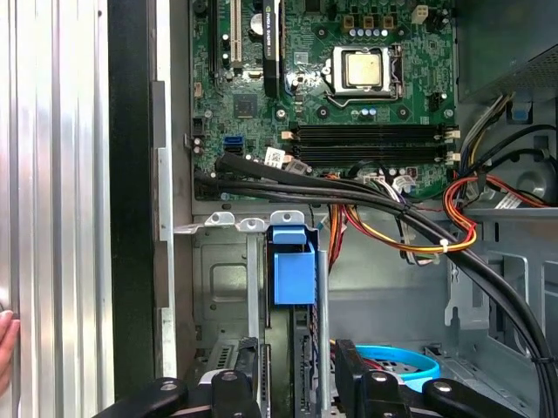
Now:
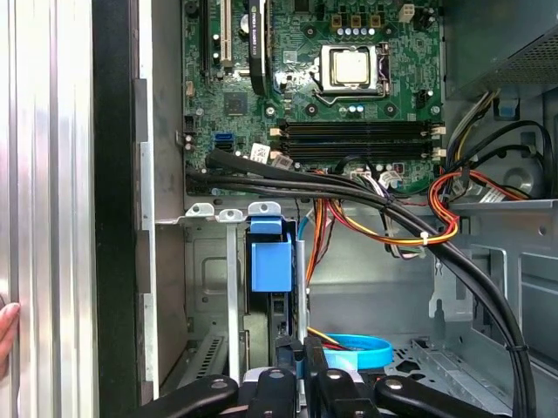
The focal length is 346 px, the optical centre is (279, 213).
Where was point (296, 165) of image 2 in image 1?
[308, 169]
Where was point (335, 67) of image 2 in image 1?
[347, 69]
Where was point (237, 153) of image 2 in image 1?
[247, 157]
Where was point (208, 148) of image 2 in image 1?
[217, 151]
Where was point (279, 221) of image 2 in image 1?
[302, 230]
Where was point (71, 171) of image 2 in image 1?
[75, 174]
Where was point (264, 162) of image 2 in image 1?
[279, 167]
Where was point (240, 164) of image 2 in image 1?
[254, 168]
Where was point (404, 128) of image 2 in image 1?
[417, 131]
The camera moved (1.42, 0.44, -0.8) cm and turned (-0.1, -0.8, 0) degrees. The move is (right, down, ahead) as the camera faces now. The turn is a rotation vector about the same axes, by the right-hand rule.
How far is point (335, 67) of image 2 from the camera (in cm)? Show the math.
Match in image 1: (347, 69)
Lens distortion: small
With the camera's turn undone = (347, 69) rotated by (0.1, 0.8, 0) degrees = (352, 68)
Parallax in x = 352 - 335 = 17 px
Pixels from centre = 352 - 279 = 73 px
Depth = (focal length * move right - pixels from centre * move ahead) / parallax = (346 * 1.42 - 73 * (-0.8)) / 17 = (491.32 - (-58.4)) / 17 = 549.72 / 17 = 32.3 cm
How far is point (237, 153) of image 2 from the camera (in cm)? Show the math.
Match in image 1: (247, 157)
Lens distortion: small
With the camera's turn undone = (247, 157) rotated by (0.1, 0.8, 0) degrees = (252, 156)
Parallax in x = 252 - 237 = 15 px
Pixels from centre = 252 - 279 = -27 px
Depth = (focal length * move right - pixels from centre * move ahead) / parallax = (346 * 1.42 - (-27) * (-0.8)) / 15 = (491.32 - 21.6) / 15 = 469.72 / 15 = 31.3 cm
